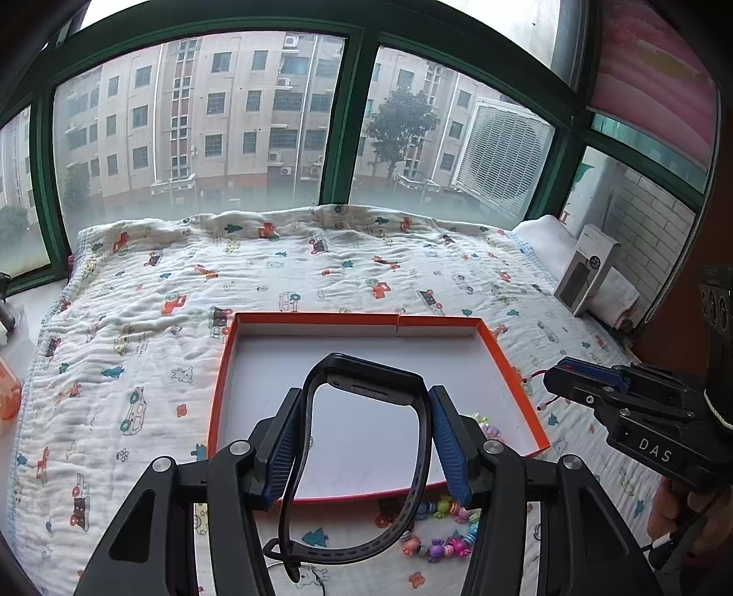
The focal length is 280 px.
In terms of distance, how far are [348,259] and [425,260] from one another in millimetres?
145

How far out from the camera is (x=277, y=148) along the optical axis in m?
0.413

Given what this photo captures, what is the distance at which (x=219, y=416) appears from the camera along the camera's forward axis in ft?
0.669

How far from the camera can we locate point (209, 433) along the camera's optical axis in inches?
7.04

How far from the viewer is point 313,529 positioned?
0.543 ft

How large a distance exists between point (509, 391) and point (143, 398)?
1.290 feet

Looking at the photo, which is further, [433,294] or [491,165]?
[491,165]

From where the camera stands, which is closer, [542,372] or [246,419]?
[246,419]

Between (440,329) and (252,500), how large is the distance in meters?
0.313

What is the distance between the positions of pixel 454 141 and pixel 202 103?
50.8 cm

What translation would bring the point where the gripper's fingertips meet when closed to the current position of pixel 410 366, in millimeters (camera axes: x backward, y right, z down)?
(-176, 48, 18)

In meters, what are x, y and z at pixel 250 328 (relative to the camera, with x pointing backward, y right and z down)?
(-0.292, -0.129, 0.011)

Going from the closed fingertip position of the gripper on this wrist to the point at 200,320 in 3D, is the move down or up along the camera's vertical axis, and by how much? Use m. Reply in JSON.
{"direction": "up", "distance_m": 0.033}

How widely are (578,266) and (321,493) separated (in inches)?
22.52

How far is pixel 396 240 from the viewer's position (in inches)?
20.83

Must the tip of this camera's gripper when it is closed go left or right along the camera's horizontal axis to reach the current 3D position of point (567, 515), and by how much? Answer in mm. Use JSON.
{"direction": "right", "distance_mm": 51}

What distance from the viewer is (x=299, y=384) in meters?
0.265

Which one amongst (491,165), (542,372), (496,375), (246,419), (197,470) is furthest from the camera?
(491,165)

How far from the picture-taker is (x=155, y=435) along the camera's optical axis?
186 mm

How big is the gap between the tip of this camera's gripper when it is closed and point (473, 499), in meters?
0.076

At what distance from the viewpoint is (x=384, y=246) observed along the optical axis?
49.5cm

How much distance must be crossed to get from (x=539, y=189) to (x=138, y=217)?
1.005 metres

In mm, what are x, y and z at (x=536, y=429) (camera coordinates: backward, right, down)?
(-236, 174, 114)

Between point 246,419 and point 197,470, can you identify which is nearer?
point 197,470

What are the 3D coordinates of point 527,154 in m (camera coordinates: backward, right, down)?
(-0.583, 0.436, -0.449)

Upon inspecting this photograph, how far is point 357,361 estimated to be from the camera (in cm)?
11.5

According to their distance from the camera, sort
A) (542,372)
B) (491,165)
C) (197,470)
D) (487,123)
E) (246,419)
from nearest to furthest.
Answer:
(197,470) < (246,419) < (542,372) < (487,123) < (491,165)
